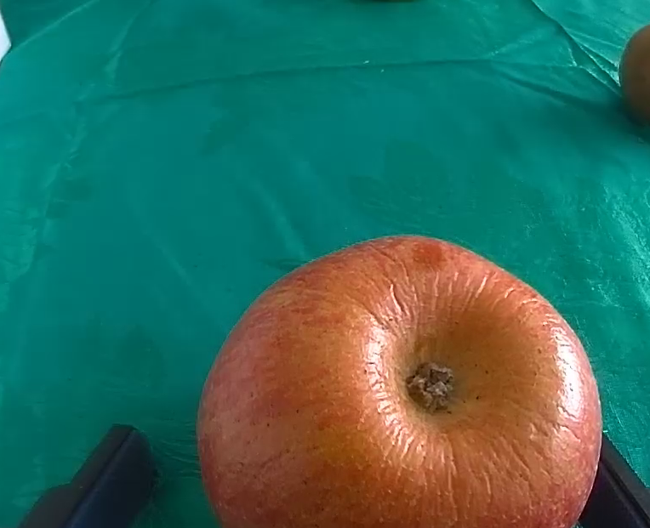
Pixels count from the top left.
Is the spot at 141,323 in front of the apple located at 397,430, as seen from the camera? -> no
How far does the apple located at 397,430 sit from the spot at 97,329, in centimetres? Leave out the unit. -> 10.1
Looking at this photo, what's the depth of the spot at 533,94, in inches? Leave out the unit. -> 8.0
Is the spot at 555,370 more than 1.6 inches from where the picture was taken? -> yes
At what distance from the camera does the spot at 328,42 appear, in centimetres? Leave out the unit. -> 23.4
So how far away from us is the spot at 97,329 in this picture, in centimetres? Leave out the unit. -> 13.9
